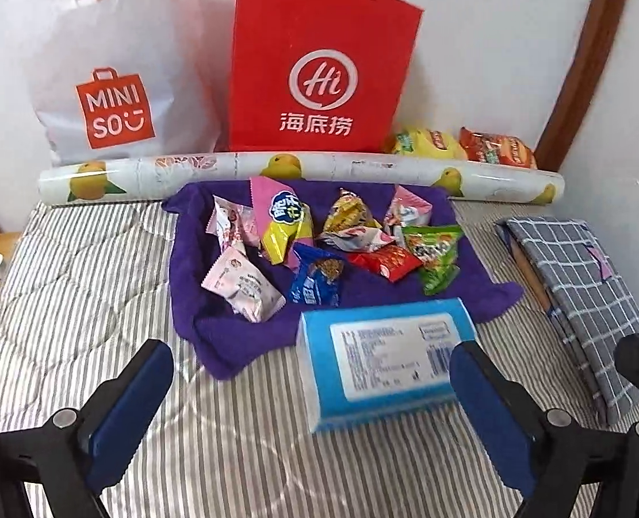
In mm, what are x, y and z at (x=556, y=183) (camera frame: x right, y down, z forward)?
(450, -138, 548)

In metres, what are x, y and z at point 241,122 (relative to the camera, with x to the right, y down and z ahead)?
(-0.100, -0.175, 0.420)

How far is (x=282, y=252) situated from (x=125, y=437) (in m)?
0.271

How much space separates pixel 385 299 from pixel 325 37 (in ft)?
1.005

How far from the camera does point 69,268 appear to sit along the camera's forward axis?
12.98 inches

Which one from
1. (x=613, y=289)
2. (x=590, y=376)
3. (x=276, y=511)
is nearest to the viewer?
(x=276, y=511)

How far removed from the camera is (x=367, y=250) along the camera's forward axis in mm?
384

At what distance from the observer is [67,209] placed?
1.252 feet

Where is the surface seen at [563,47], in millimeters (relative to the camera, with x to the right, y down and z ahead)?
(515, -433, 504)

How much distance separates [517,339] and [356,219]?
24.3 cm

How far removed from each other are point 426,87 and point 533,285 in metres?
0.378

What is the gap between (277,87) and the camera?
39.1 centimetres

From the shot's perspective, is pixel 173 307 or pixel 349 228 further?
pixel 349 228

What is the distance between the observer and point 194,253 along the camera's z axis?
332mm

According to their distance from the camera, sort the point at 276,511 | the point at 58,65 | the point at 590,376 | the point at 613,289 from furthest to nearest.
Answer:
the point at 613,289
the point at 590,376
the point at 58,65
the point at 276,511

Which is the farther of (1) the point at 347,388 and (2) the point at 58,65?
(2) the point at 58,65

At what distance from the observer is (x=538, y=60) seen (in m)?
0.526

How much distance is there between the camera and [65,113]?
31.9 cm

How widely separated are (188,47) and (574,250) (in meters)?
0.623

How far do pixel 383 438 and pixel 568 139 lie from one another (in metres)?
0.749

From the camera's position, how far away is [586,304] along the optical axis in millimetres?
386

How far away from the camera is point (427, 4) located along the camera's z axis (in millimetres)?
434
